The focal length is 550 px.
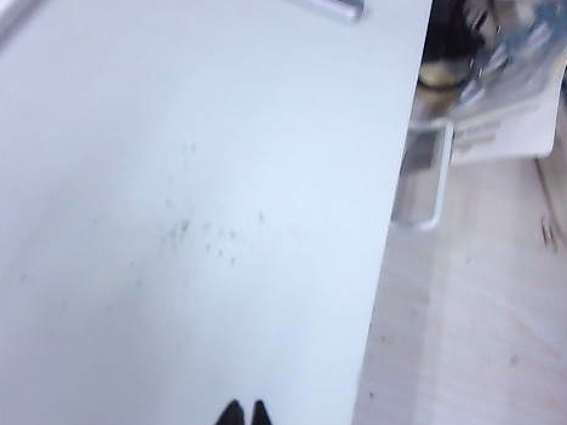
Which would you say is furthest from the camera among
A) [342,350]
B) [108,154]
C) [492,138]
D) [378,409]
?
[492,138]

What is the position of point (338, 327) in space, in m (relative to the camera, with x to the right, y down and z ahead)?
(0.025, 0.052, 0.252)

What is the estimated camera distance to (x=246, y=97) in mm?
312

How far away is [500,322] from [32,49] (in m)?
0.31

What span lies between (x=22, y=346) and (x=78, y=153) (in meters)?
0.10

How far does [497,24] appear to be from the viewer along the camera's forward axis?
1.453ft

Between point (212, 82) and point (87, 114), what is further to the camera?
point (212, 82)

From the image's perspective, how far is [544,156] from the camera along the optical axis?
401 millimetres

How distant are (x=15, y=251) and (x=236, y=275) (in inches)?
3.74

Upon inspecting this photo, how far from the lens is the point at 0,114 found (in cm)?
27.4

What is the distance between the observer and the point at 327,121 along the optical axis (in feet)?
1.03

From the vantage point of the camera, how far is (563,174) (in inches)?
14.93

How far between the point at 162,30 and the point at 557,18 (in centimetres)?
27.4

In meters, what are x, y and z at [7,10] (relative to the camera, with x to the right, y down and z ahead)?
(-0.151, -0.111, 0.306)

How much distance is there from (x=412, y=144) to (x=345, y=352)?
7.56 inches

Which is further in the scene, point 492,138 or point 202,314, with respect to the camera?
point 492,138

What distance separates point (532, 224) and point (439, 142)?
9.1 cm

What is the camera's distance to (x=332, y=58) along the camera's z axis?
34.3 centimetres

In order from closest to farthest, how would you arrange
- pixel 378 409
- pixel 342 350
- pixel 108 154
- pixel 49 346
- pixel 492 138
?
pixel 49 346, pixel 342 350, pixel 108 154, pixel 378 409, pixel 492 138

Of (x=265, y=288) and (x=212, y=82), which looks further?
(x=212, y=82)

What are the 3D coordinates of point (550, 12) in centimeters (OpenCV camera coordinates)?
(19.9, -14.9, 40.4)

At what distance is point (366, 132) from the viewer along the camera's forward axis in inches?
12.48

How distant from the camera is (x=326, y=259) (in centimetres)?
26.9
